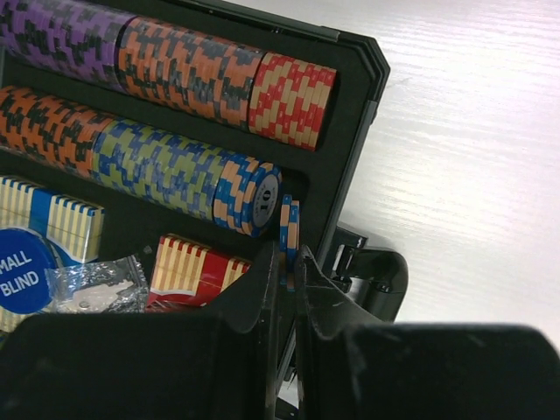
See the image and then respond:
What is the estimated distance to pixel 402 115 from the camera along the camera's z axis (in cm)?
20.4

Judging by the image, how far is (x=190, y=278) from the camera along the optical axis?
180mm

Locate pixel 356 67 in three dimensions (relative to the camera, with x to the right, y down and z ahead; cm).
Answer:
(3.4, -6.7, 15.9)

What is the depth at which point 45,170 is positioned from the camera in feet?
0.637

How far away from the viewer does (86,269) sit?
18.1cm

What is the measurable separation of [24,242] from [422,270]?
0.756 ft

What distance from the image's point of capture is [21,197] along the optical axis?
190 millimetres

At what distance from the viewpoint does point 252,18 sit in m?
0.162

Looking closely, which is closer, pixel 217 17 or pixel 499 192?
pixel 217 17

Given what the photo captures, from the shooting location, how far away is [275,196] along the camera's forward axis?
0.174 meters

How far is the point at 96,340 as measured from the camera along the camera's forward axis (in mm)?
32

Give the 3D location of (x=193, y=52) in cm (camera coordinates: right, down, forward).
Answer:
(-4.1, -7.2, 15.4)

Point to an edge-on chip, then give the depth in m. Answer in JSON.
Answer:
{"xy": [285, 223], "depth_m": 0.140}

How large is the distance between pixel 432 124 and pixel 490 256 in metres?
0.089

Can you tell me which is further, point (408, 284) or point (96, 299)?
point (408, 284)

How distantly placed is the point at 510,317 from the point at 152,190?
227 millimetres

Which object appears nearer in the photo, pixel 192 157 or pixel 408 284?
pixel 192 157

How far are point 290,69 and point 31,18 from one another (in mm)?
129
